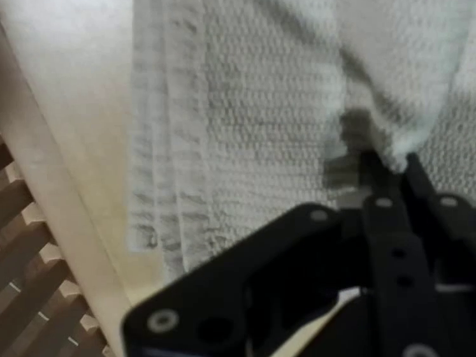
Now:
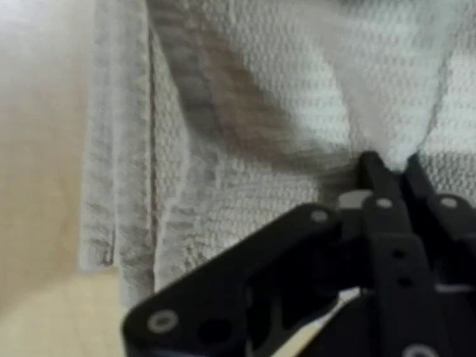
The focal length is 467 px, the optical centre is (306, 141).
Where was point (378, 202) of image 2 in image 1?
on the gripper
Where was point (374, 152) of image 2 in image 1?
moved
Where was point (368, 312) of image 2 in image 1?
on the gripper
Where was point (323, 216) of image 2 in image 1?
on the gripper
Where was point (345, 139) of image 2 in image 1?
moved
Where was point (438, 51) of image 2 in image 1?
moved
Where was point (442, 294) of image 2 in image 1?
on the gripper
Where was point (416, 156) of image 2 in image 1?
moved
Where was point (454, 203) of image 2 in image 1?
on the gripper
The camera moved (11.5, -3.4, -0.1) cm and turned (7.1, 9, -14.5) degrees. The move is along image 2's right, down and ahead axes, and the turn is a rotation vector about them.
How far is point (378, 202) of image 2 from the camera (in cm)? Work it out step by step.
In image 1: it moves with the camera, so can't triangulate
Depth ~ 13.0 cm
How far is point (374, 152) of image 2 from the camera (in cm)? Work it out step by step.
In image 1: it moved, so can't triangulate
Depth ~ 16.1 cm
